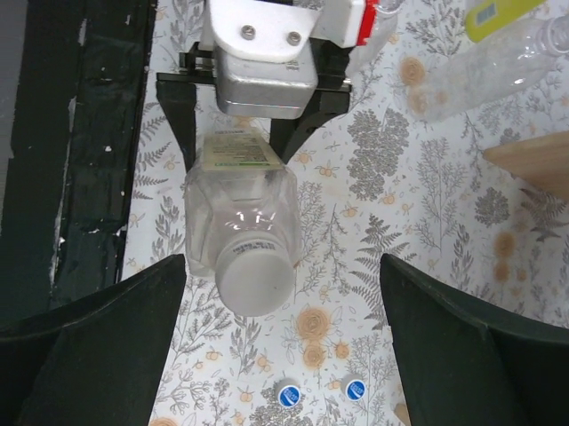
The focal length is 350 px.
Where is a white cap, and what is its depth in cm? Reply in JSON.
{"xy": [253, 266], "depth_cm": 17.1}
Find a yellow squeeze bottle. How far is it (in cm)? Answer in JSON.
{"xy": [491, 15], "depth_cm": 45.5}
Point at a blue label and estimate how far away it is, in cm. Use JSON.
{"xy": [356, 390], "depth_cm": 44.8}
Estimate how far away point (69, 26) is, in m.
0.378
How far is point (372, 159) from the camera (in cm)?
46.4
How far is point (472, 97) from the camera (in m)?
0.376
